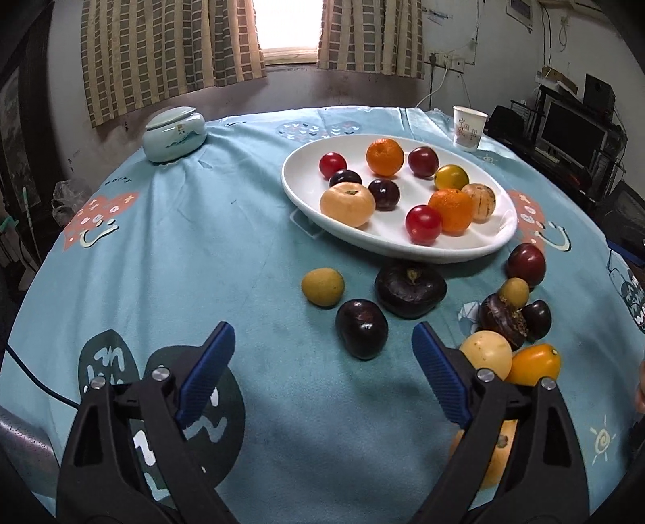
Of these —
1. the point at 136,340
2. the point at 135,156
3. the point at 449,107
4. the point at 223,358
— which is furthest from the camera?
the point at 449,107

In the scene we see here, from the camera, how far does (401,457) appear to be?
0.092m

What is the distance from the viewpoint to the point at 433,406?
0.112 m

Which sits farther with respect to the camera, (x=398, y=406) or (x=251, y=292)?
(x=251, y=292)

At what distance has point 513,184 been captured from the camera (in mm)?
304

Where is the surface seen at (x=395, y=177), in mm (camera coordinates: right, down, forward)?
(90, -96, 286)

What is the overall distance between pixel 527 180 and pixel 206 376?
50.4cm

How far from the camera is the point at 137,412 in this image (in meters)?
0.052

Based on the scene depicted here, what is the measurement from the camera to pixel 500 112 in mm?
845

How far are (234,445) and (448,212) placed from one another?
0.230 metres

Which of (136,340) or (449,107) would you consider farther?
(449,107)

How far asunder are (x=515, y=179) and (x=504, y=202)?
179 millimetres

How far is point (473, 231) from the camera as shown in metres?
0.213

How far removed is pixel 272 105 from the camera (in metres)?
0.925

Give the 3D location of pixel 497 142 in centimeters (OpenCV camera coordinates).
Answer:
(40.8, -26.4, 42.7)

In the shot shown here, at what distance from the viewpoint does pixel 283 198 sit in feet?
0.850

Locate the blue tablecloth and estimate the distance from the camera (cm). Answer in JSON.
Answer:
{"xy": [169, 257], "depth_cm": 19.3}

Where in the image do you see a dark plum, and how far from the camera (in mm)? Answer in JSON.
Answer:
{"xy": [361, 328], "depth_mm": 128}

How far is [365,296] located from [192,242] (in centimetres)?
16.3
